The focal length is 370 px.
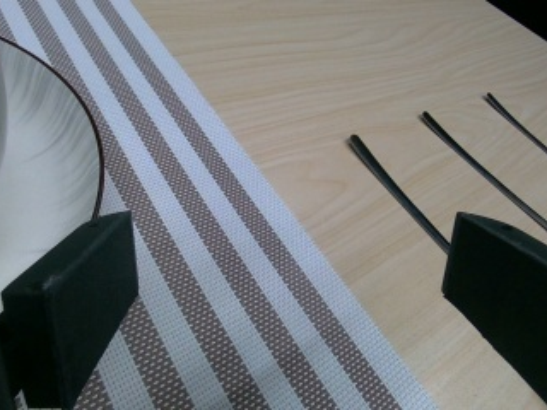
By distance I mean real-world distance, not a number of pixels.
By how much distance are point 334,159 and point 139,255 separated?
128 mm

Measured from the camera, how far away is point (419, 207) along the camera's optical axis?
0.22 meters

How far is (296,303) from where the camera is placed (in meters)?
0.16

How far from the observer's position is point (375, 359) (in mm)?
156

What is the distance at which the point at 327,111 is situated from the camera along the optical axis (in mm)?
253

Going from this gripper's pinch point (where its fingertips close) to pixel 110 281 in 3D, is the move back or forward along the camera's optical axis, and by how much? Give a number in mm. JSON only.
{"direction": "back", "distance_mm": 35}

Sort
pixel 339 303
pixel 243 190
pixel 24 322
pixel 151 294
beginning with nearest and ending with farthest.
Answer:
1. pixel 24 322
2. pixel 151 294
3. pixel 339 303
4. pixel 243 190

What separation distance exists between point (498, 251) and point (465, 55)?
371 millimetres

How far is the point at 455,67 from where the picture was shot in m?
0.36

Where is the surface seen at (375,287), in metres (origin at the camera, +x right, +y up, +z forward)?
(0.048, -0.040, 0.179)

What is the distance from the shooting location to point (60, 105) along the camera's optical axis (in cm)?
15.0

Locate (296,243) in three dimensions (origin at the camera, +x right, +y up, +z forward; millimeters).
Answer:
(11, -19, 180)

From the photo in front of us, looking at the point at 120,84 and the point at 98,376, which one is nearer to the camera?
the point at 98,376

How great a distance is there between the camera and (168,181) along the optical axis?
0.588 ft

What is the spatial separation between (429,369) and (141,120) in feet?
0.61

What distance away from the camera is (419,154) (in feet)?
0.84

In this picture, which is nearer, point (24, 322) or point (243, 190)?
point (24, 322)

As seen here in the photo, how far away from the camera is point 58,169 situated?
0.482ft

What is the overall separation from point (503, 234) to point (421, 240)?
0.13 metres

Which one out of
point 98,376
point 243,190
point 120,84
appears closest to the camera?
point 98,376

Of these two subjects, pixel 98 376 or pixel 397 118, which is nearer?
pixel 98 376

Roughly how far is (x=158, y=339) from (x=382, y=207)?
13.9 centimetres

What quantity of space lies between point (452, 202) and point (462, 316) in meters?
0.08

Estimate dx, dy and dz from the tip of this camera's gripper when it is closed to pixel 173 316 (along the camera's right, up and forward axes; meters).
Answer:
(-0.044, -0.036, 0.028)

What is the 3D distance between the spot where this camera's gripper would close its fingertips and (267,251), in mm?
61

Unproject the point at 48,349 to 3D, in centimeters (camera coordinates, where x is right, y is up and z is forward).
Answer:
(-3.7, -2.4, 6.0)

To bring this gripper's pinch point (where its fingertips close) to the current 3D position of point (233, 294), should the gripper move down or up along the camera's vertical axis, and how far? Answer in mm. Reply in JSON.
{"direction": "down", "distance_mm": 30}
